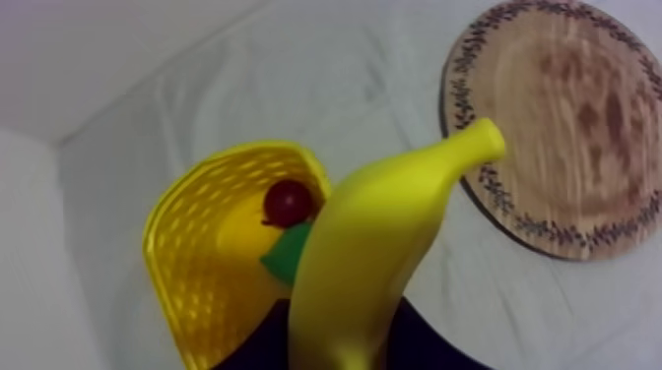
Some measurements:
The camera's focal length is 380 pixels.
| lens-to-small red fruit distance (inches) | 14.9 |
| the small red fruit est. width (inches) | 2.2 |
